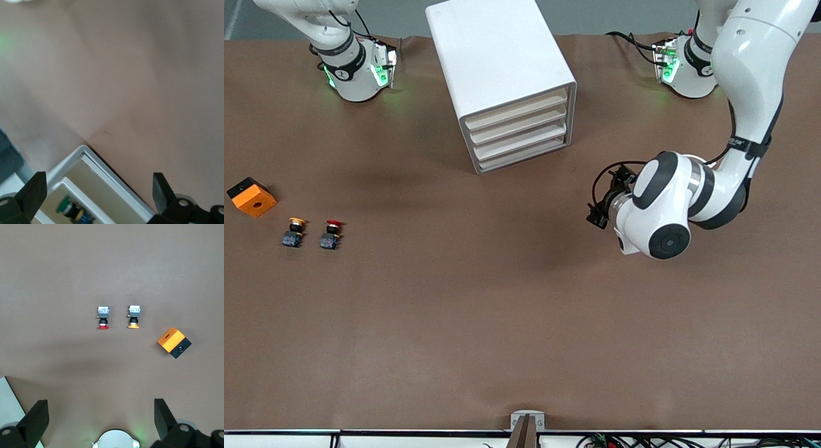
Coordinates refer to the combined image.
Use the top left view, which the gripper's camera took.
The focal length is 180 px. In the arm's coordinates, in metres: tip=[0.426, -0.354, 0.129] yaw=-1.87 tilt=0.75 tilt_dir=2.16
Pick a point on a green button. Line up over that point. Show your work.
Green button: at (70, 209)
Going straight down, the gripper lands at: (151, 107)
Offset right in the picture ≈ -0.110 m
Offset up in the picture ≈ -0.234 m
Picture right, in the arm's axes = (cos(yaw), sin(yaw)) = (cos(-1.87), sin(-1.87)) = (-0.295, -0.956)
Picture up, in the arm's axes = (-sin(yaw), cos(yaw)) = (0.956, -0.295)
Move = offset right × picture right + offset up × picture up = -0.110 × (-0.295, -0.956) + (-0.234) × (0.956, -0.295) = (-0.191, 0.174) m
New position = tip + move = (0.426, -0.354) + (-0.191, 0.174) = (0.235, -0.180) m
Length of the move = √((-0.191)² + 0.174²) = 0.258 m
Lined up to begin with (within 0.02 m)? 0.258 ≥ 0.02, so no
